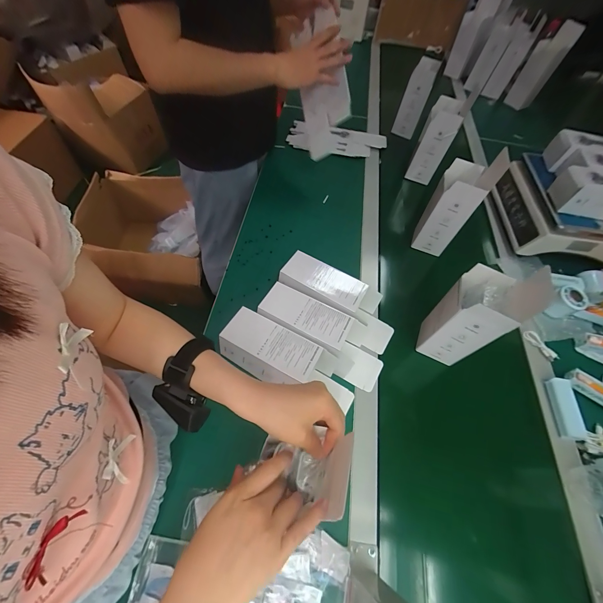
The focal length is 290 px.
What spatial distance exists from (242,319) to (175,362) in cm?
19.7

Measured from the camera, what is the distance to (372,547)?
0.415 meters

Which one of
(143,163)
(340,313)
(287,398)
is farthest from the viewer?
(143,163)

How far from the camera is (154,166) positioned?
188.7cm

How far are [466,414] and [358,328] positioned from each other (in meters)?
0.562

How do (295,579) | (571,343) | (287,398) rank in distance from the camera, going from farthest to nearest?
(571,343), (295,579), (287,398)

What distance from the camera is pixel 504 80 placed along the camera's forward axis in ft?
4.159

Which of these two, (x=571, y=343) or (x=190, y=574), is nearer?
(x=190, y=574)

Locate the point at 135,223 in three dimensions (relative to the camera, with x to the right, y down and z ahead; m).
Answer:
(-0.889, -0.420, 1.576)

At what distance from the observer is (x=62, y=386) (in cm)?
18.6

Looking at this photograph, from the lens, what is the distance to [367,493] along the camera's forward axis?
45.9 centimetres

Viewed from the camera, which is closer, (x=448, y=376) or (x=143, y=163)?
(x=448, y=376)

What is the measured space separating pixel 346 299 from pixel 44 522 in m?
0.466

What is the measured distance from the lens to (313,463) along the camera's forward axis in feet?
1.047

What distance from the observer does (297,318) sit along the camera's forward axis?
20.34 inches

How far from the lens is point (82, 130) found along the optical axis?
1.528 metres

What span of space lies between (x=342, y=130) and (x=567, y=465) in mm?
993

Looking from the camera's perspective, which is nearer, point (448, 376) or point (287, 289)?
point (287, 289)

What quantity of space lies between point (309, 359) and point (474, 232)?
604 millimetres

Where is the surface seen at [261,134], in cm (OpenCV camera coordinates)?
(-9.7, -40.6, 71.5)

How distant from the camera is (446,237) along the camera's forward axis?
683mm

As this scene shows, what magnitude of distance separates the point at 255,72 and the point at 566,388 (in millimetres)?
865

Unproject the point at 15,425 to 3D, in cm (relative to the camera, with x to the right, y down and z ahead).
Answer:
(-15.7, 6.8, 16.1)
